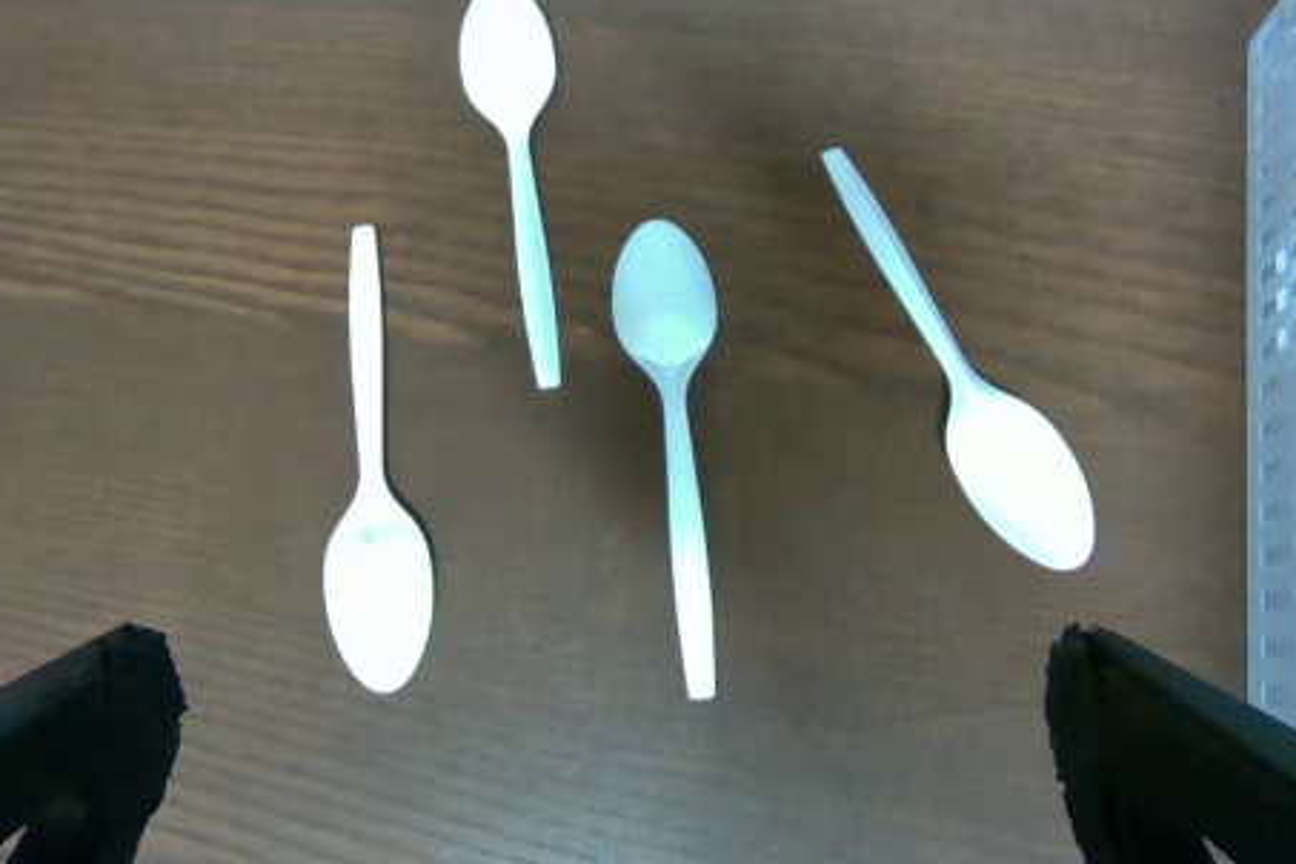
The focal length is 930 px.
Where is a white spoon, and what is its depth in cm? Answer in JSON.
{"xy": [376, 565], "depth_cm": 31.7}
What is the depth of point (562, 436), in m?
0.328
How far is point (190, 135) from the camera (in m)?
0.385
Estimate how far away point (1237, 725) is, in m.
0.071
